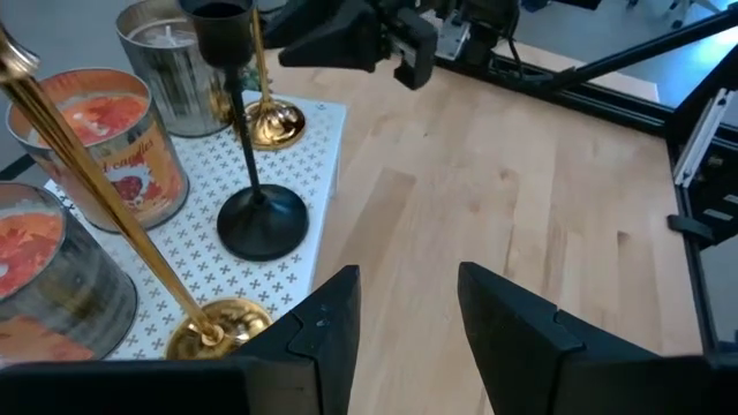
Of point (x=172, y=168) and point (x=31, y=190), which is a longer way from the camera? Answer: Seen from the camera, of point (x=172, y=168) and point (x=31, y=190) the further one is point (x=172, y=168).
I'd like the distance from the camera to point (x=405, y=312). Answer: The z-distance from the camera to point (x=405, y=312) is 40.8 cm.
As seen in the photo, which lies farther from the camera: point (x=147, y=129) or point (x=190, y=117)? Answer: Between point (x=147, y=129) and point (x=190, y=117), the more distant from the lens is point (x=190, y=117).
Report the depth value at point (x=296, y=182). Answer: The estimated depth of point (x=296, y=182) from the camera is 32.0 cm.
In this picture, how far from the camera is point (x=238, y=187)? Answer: From where the picture was taken, point (x=238, y=187) is about 30.9 cm away.
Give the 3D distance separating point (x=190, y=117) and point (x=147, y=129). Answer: From point (x=190, y=117) to point (x=147, y=129) it is 9.7 cm.
